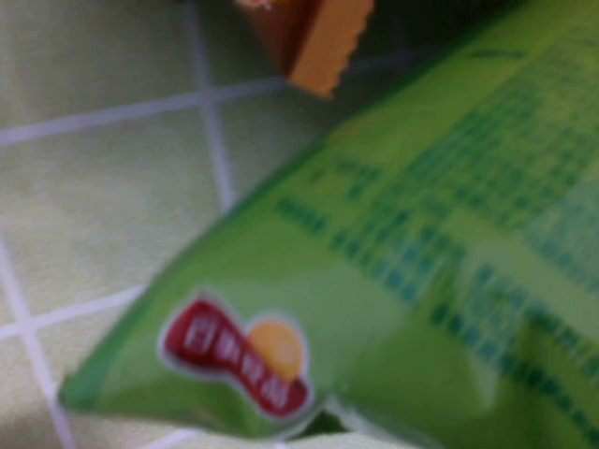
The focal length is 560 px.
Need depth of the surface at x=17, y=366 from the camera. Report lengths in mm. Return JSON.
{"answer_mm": 117}
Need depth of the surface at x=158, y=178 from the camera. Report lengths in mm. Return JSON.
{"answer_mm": 117}
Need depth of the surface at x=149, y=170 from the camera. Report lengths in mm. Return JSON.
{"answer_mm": 116}
